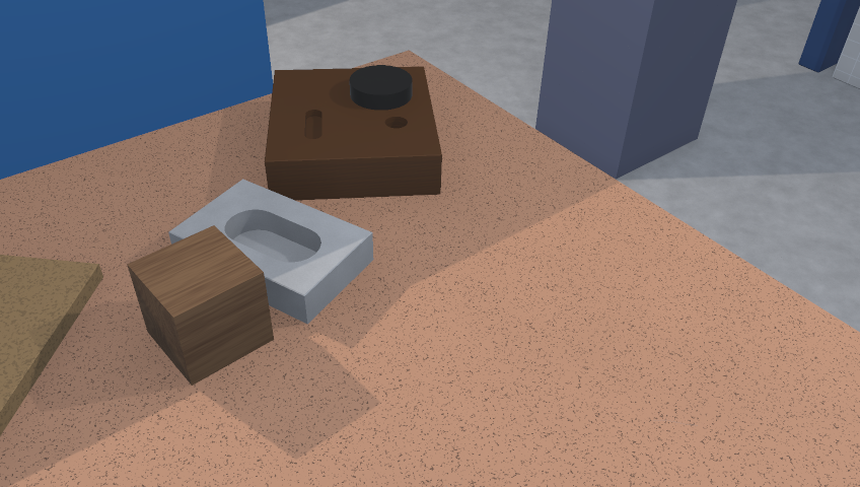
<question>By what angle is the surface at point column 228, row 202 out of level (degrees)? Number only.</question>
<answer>0</answer>
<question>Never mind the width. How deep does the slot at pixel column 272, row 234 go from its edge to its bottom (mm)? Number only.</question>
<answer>15</answer>
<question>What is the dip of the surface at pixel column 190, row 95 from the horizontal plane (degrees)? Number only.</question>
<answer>90</answer>
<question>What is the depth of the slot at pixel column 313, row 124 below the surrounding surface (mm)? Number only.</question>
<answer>5</answer>
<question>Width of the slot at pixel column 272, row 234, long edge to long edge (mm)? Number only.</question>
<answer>31</answer>
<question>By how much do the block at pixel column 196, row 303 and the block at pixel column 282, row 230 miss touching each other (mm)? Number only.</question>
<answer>4</answer>
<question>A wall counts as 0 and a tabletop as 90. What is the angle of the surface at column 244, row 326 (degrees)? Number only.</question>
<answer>0</answer>
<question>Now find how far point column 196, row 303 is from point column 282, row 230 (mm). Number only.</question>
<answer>108</answer>
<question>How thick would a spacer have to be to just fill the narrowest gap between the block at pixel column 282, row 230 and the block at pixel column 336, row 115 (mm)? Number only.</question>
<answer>11</answer>
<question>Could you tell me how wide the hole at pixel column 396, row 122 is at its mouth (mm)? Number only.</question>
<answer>15</answer>
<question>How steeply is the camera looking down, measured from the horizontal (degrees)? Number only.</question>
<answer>40</answer>
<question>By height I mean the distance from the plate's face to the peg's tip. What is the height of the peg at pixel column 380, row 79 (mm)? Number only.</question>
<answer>12</answer>
